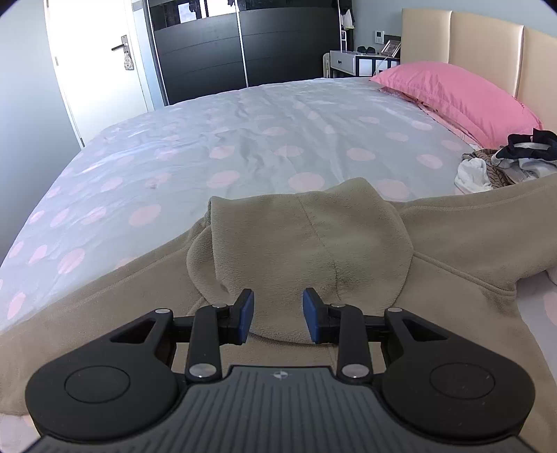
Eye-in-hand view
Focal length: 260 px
Please compute the straight-line distance between the spot at pixel (277, 350) and the spot at pixel (181, 203).
Options: 35.8 centimeters | 57.7 centimeters
35.8 centimeters
distance from camera to the bed at (243, 139)?
Options: 117.2 centimeters | 197.0 centimeters | 331.2 centimeters | 69.8 centimeters
69.8 centimeters
What is the depth value of the spot at pixel (220, 195)?
Options: 50.0 centimeters | 104.8 centimeters
50.0 centimeters
The spot at pixel (328, 84) or the spot at pixel (298, 279): which one is nearer the camera?
Options: the spot at pixel (328, 84) | the spot at pixel (298, 279)
the spot at pixel (298, 279)
